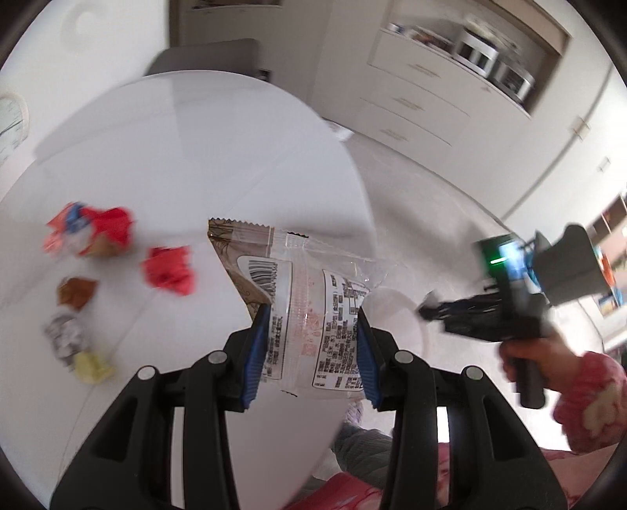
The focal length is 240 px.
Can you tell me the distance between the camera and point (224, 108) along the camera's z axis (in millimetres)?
431

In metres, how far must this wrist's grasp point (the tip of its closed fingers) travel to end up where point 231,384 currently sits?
0.069

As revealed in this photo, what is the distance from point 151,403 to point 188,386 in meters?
0.014

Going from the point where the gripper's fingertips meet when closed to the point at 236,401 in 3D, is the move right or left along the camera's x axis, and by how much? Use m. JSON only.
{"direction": "left", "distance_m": 0.022}

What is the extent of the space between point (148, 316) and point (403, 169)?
1859 mm

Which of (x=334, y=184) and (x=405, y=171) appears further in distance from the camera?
(x=405, y=171)

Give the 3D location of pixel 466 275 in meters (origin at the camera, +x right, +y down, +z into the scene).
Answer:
(0.988, 0.127, 1.285)

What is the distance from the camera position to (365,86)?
1.418 meters

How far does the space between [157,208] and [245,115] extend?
275 mm

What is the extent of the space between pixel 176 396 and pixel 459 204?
2.039 m

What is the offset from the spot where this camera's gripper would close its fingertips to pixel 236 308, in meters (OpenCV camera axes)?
(-0.075, 0.020, 0.108)

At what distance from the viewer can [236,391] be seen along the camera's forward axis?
6.4 centimetres

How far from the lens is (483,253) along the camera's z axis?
0.635 feet

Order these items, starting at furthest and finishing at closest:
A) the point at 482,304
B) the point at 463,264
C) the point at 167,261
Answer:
the point at 463,264
the point at 482,304
the point at 167,261

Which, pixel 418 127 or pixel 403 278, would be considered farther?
pixel 418 127

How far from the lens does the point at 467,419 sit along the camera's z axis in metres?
0.047

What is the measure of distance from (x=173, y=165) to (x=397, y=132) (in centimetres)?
175.4

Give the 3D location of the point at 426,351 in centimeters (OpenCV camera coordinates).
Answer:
(27.5, 22.4, 48.5)

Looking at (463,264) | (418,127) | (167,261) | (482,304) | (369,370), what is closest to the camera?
(369,370)

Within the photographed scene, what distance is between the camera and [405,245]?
130.0 cm

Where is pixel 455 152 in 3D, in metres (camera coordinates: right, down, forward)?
(1.110, -0.783, 1.456)

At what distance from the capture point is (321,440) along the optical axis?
0.605 ft

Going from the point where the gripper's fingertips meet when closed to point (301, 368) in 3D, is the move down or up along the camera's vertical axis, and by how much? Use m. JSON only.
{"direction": "down", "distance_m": 0.018}

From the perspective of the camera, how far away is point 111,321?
0.650ft

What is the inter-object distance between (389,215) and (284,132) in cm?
112.5

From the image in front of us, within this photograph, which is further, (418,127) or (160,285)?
(418,127)

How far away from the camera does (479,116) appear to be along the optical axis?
114.8cm
